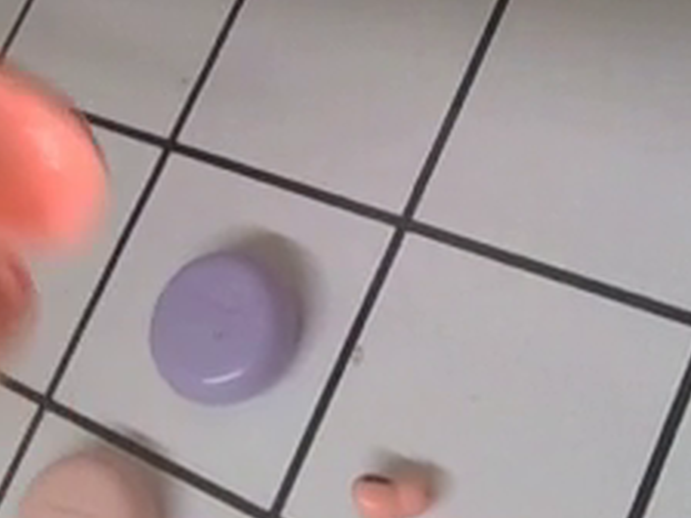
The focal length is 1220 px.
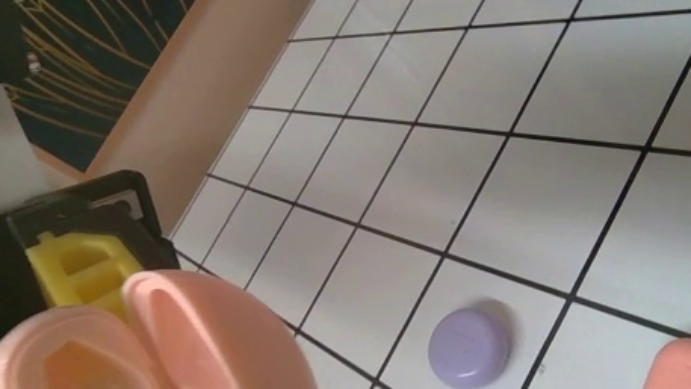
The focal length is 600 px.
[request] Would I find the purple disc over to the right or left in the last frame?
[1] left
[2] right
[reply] 2
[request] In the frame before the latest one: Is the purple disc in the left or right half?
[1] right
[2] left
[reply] 2
